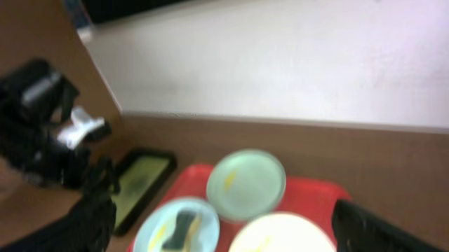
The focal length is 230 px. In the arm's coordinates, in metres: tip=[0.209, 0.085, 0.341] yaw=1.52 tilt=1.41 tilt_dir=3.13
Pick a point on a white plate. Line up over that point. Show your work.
White plate: at (205, 240)
Going straight down, the gripper lands: below the picture
Offset right in the picture ≈ -0.125 m
Offset up in the picture ≈ 0.190 m
Picture right, in the arm's axes = (cos(yaw), sin(yaw)) = (cos(1.52), sin(1.52)) = (0.051, 0.999)
Picture up, in the arm's axes = (-sin(yaw), cos(yaw)) = (-0.999, 0.051)
Move = offset right · picture right + offset up · picture up = -0.125 · (0.051, 0.999) + 0.190 · (-0.999, 0.051) = (-0.196, -0.115) m
New position = tip + move = (0.209, 0.085) + (-0.196, -0.115) = (0.013, -0.030) m
Distance to move = √((-0.196)² + (-0.115)²) = 0.227 m
Lined up already (within 0.02 m)? 0.227 ≥ 0.02, so no
